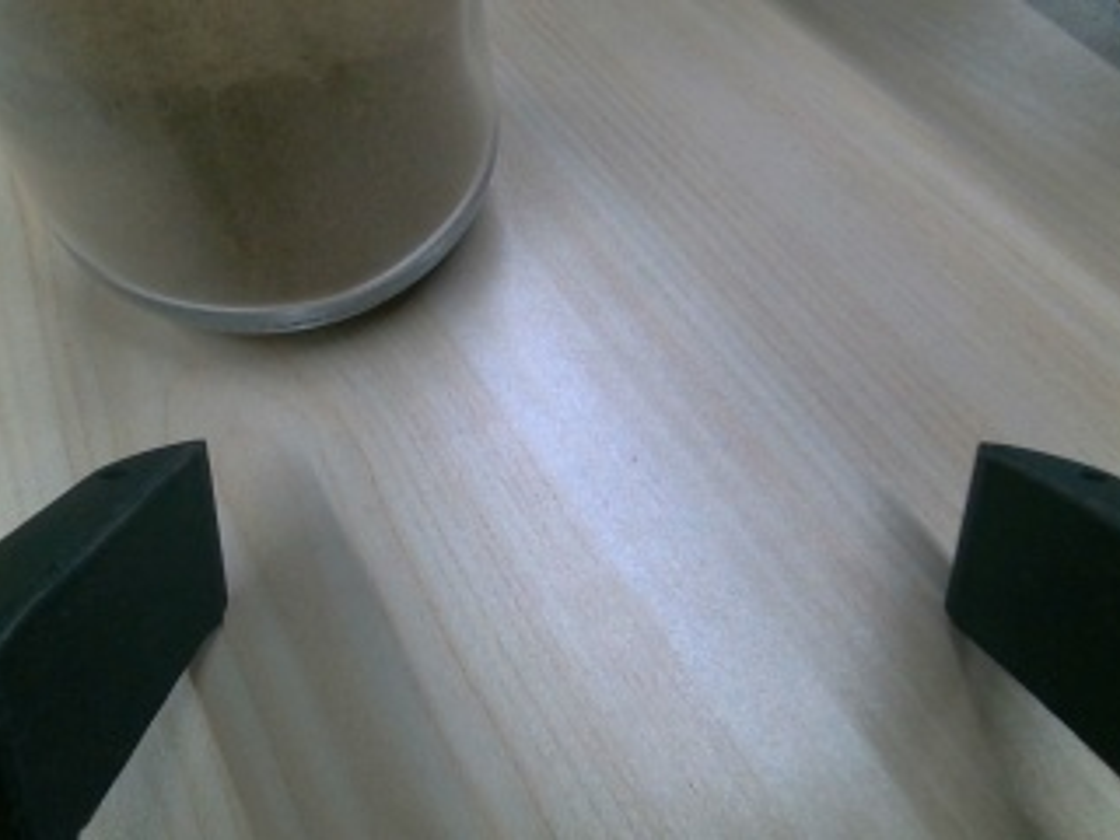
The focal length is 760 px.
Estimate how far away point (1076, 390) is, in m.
0.142
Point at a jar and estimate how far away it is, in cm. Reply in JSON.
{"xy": [250, 138], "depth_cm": 11.1}
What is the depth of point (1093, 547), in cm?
7.4
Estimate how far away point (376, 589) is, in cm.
12.6
